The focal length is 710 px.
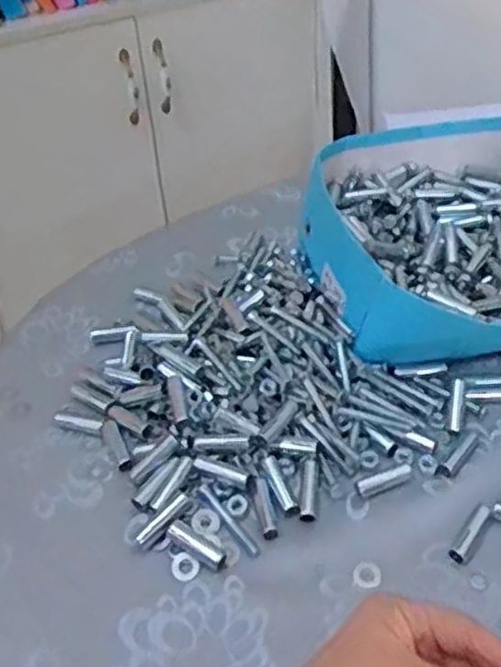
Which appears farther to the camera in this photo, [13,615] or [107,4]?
[107,4]

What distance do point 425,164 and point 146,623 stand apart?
0.47 meters

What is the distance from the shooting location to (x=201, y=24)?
121.5 cm

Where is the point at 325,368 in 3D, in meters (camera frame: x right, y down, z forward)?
(0.057, 0.025, 0.541)

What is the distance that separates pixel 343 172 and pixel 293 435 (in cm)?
27.6

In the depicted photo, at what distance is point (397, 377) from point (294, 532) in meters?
0.14

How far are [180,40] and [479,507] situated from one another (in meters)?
1.01

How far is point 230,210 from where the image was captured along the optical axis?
0.75 metres

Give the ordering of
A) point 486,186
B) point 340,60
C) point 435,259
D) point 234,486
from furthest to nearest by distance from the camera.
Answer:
1. point 340,60
2. point 486,186
3. point 435,259
4. point 234,486

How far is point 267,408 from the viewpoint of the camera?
527 mm

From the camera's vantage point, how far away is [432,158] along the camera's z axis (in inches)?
27.04

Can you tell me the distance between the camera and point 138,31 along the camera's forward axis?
1172 mm

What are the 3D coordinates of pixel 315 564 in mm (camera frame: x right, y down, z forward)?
(40, 137, 457)

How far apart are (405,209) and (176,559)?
1.226ft

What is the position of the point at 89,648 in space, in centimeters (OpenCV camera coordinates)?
(-9.0, 17.5, 44.0)

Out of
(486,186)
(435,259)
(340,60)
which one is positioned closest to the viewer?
(435,259)

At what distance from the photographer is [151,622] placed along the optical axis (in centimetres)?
44.4

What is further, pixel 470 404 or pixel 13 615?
pixel 470 404

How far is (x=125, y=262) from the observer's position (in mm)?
682

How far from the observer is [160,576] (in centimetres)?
46.1

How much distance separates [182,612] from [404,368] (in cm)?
22.7

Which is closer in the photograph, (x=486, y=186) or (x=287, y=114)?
(x=486, y=186)

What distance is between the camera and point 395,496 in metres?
0.48
